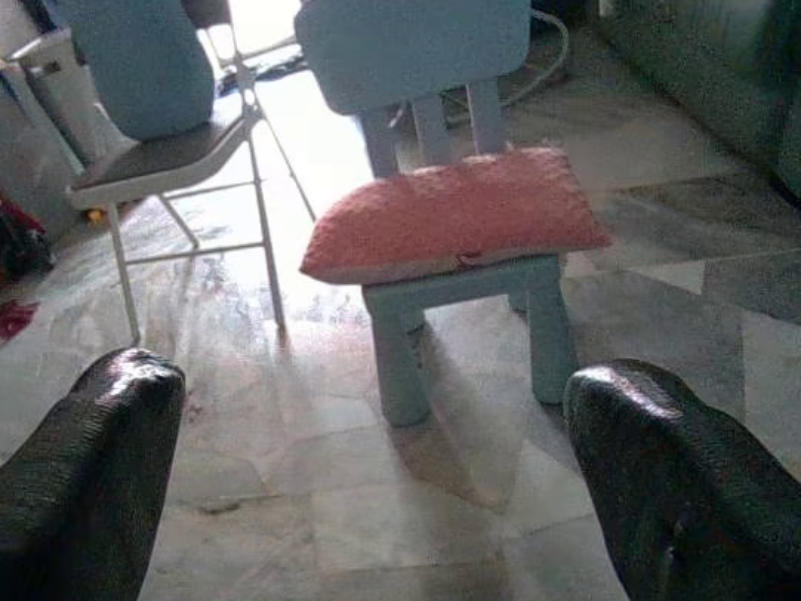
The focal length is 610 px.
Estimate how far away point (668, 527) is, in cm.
7.3
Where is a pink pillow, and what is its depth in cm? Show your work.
Pixel: (474, 212)
Edge pixels: (311, 239), (582, 194)
Span in the image = √((582 - 311)² + (239 - 194)²) = 275 px
Real span ≈ 39.2 cm
Depth = focal length × real span / span in the image = 610 × 39.2 / 275 = 87.0 cm
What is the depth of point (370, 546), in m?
0.913
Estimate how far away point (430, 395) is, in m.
1.093
